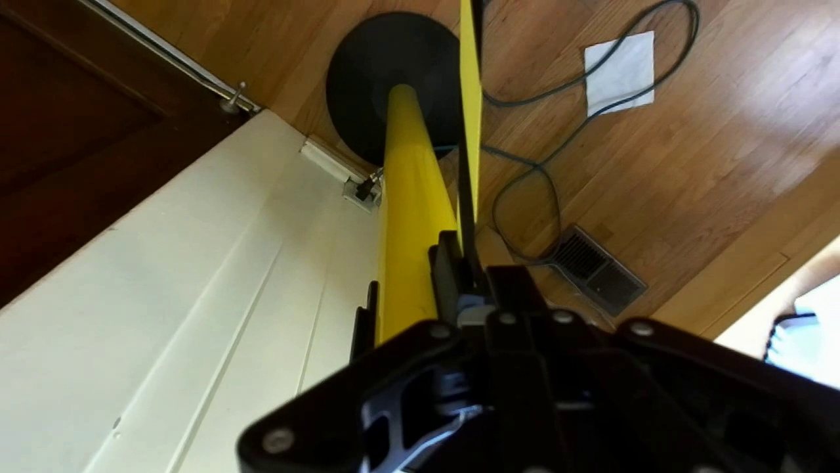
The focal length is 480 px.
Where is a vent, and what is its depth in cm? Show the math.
Pixel: (596, 273)
Opposite edges: (579, 289), (610, 254)
Size in the image = √((610 − 579)² + (289 − 254)²) = 47 px
True size ≈ 13.2 cm
Depth = focal length × true size / size in the image = 480 × 13.2 / 47 = 134.8 cm
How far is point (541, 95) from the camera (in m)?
1.18
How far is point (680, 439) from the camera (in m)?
0.08
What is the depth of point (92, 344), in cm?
39.8
